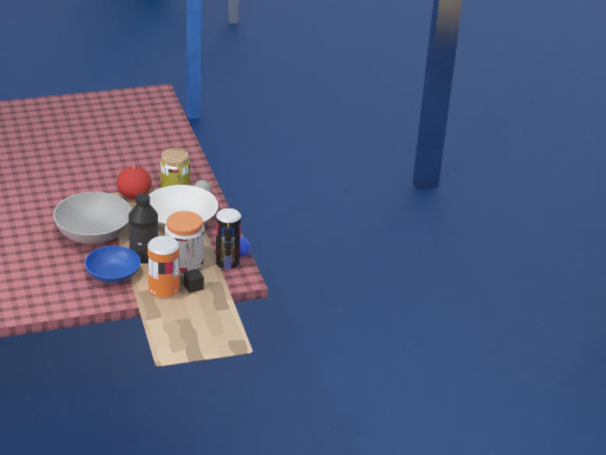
**Question:** Estimate the true distance between the point at (235, 261) and the bowl at (112, 263). Answer in metres.
**Answer:** 0.27

**Question:** Tell me the distance from the viewpoint to the bowl at (112, 263). Answer in metres.
**Answer:** 2.94

**Question:** Of the point at (262, 253) and the can at (163, 266), which lies nearer to the camera?
**Answer:** can at (163, 266)

**Question:** how far away is the block at (193, 281) from the camera in this shot
Answer in metres.
**Answer:** 2.86

**Question:** How far is the point at (190, 237) from where the picture was taken (metres)?
**Answer:** 2.88

**Question:** Does the point at (204, 221) sit beyond the 2.4 meters mark from the camera? Answer yes or no.
**Answer:** Yes.

**Question:** In three-dimensional space, how far apart are the can at (163, 266) and the bottle at (142, 226) (metres)?
**Answer:** 0.14

**Question:** Along the viewing direction, how far away is the bottle at (142, 226) (metres)?
**Answer:** 2.89

